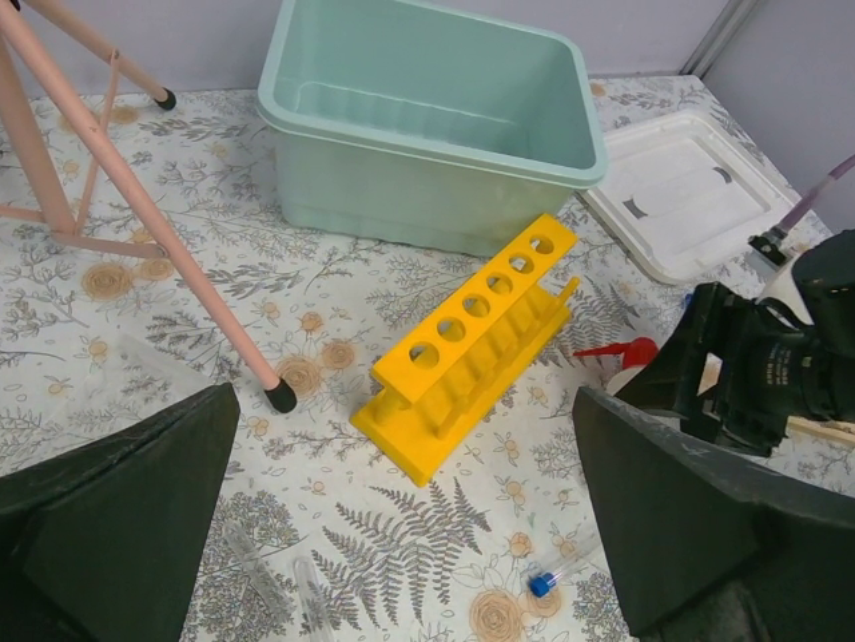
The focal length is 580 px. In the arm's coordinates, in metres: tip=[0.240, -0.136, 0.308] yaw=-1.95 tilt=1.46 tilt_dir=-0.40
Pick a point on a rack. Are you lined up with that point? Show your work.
Rack: at (470, 341)
Going straight down, the gripper lands at: (314, 589)
Error right in the picture ≈ 0.091 m
Error up in the picture ≈ 0.157 m
Picture right, in the arm's axes = (cos(yaw), sin(yaw)) = (cos(-1.95), sin(-1.95)) = (-0.370, -0.929)
Picture up, in the arm's axes = (-sin(yaw), cos(yaw)) = (0.929, -0.370)
Move = error right × picture right + error up × picture up = 0.091 × (-0.370, -0.929) + 0.157 × (0.929, -0.370) = (0.112, -0.143) m
New position = tip + move = (0.240, -0.136) + (0.112, -0.143) = (0.352, -0.279) m
Distance to move = √(0.112² + (-0.143)²) = 0.182 m
Lined up (within 0.02 m)? 0.182 ≥ 0.02, so no
